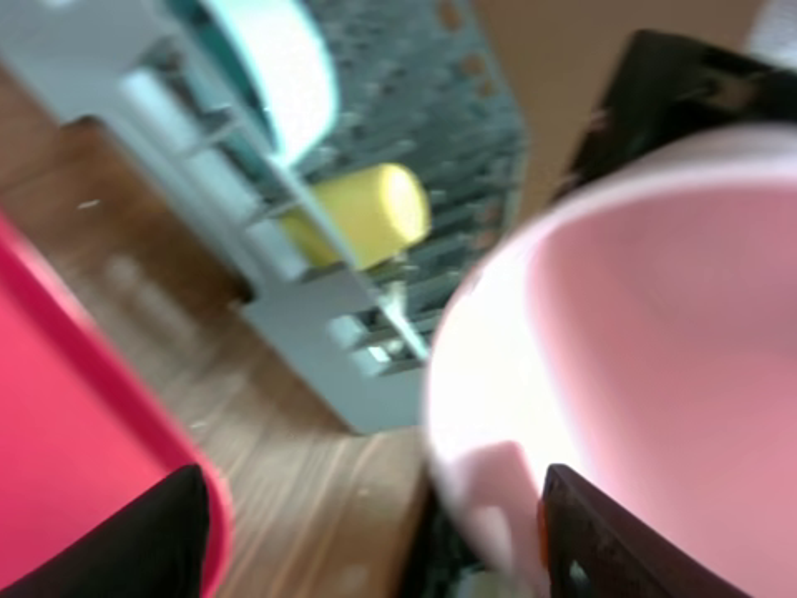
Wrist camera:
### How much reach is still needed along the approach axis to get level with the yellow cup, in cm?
about 26.3 centimetres

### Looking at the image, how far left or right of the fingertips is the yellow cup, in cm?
0.4 centimetres left

